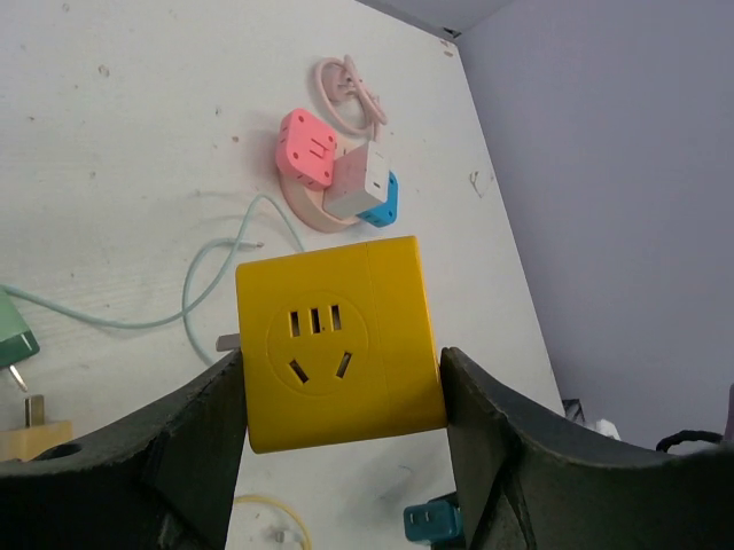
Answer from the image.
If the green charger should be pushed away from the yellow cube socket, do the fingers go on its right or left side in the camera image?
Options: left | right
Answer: right
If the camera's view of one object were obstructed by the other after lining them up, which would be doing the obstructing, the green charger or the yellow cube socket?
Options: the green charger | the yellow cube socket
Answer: the yellow cube socket
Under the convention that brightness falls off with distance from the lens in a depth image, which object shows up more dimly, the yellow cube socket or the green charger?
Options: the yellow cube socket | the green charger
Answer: the green charger
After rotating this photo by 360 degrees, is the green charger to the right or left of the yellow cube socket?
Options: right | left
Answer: left
